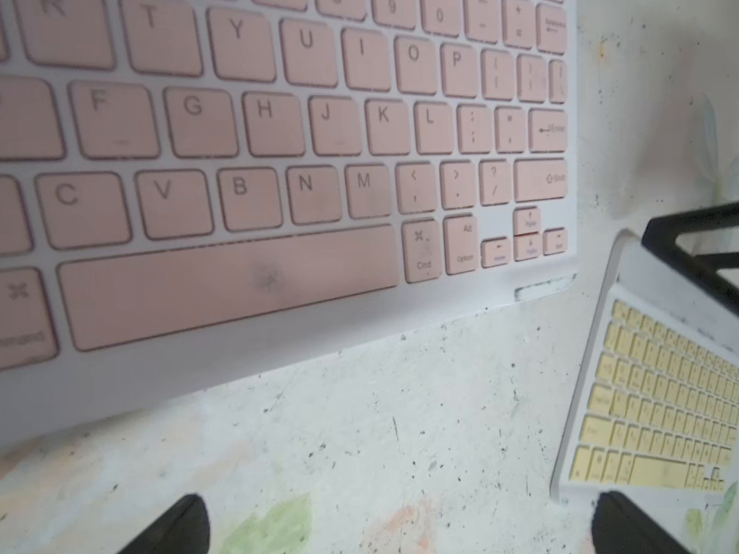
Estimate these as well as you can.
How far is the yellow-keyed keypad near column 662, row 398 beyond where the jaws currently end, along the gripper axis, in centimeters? 15.6
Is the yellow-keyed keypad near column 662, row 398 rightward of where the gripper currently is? yes
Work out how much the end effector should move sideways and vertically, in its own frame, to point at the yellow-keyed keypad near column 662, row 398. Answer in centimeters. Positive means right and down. 18.0, 10.0
